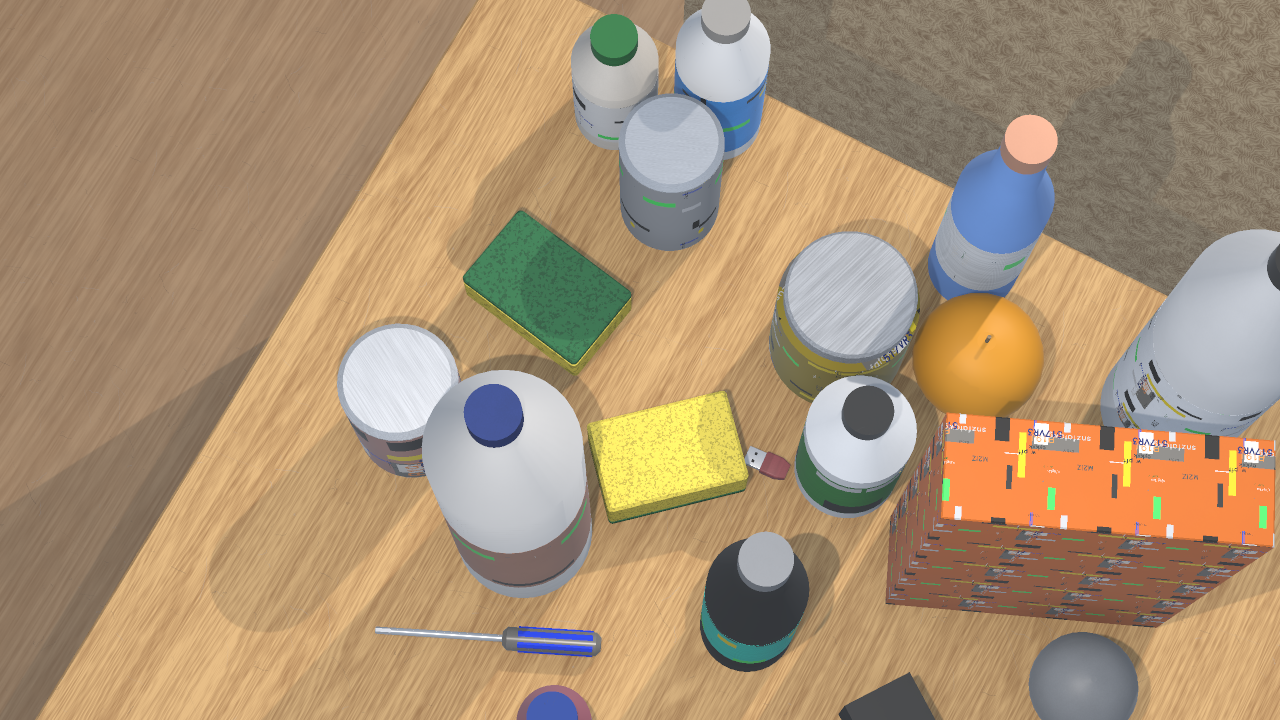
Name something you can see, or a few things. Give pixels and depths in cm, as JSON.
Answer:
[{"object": "USB stick", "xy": [767, 463], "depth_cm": 143.3}]

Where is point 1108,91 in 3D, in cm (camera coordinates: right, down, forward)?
(41.8, -23.9, 197.1)

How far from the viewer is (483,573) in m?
1.363

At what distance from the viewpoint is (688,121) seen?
137.5 centimetres

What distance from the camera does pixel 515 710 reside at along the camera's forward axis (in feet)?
4.588

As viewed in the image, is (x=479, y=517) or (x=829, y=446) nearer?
(x=479, y=517)

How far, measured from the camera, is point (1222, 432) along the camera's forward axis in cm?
133.1

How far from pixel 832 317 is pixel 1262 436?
315mm

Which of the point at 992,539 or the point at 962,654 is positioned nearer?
the point at 992,539

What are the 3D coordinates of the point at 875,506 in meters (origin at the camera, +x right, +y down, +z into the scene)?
(0.151, 0.094, 1.417)

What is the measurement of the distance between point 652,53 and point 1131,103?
70.0 centimetres

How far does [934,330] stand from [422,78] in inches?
46.60

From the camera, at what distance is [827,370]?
4.472 ft

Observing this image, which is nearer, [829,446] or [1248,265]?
[1248,265]

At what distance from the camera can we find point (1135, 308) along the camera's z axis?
1.469 meters

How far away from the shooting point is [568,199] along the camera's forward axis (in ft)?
4.890

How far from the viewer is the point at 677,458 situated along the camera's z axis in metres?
1.401

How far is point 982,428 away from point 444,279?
0.449 meters
